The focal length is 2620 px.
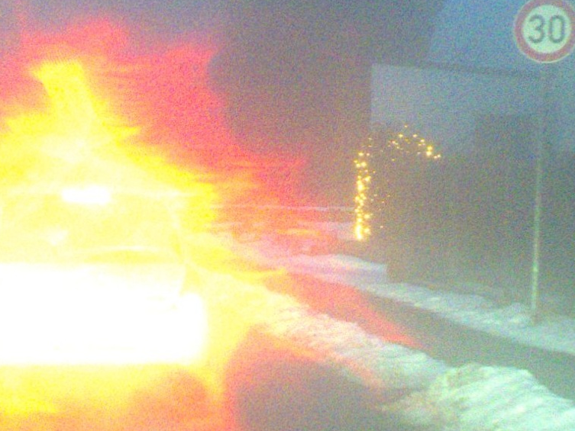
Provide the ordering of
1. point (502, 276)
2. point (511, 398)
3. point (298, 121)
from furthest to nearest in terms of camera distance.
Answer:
point (298, 121), point (502, 276), point (511, 398)

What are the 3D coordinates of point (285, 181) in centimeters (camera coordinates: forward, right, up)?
(5520, -3, 71)

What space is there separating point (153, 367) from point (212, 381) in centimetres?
41

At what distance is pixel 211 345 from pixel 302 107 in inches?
1546

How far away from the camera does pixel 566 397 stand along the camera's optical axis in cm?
1415

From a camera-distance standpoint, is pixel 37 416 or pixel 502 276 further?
pixel 502 276

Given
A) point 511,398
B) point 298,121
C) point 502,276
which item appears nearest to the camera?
point 511,398

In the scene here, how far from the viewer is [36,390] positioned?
628 inches

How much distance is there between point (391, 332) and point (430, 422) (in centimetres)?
559

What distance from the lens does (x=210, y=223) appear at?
53.6 feet

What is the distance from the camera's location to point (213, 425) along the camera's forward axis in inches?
623

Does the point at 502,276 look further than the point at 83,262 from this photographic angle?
Yes

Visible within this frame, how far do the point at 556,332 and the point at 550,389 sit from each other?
294 inches

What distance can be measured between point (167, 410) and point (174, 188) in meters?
1.42

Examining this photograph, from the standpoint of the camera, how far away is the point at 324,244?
3859 cm

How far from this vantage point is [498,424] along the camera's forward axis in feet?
48.0

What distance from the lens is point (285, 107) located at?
181ft

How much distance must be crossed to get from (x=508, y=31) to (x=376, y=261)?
567 inches

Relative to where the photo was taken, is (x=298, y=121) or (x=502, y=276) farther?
(x=298, y=121)

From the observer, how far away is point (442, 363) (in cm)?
1865

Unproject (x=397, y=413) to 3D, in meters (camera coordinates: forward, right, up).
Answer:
(16.35, 0.68, -1.23)

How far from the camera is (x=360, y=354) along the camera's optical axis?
66.3 ft

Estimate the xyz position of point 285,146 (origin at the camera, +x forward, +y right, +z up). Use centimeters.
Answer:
(5520, -4, 146)
